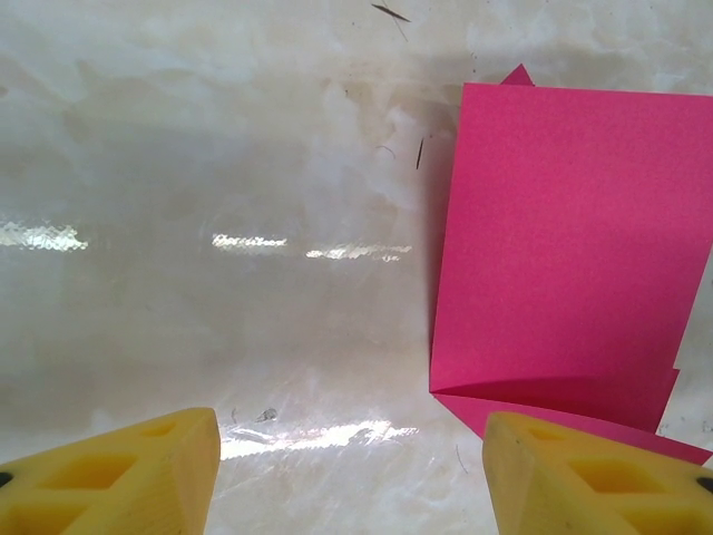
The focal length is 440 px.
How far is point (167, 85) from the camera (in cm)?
11.4
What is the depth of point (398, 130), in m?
0.141
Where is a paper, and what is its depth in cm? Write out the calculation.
Location: (538, 337)
Edge pixels: (444, 245), (701, 275)
Size in pixels = √((701 − 444)² + (275 − 245)²) = 259 px
Actual size ≈ 8.7 cm
Depth = focal length × actual size / size in pixels = 440 × 8.7 / 259 = 14.8 cm
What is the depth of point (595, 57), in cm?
17.2
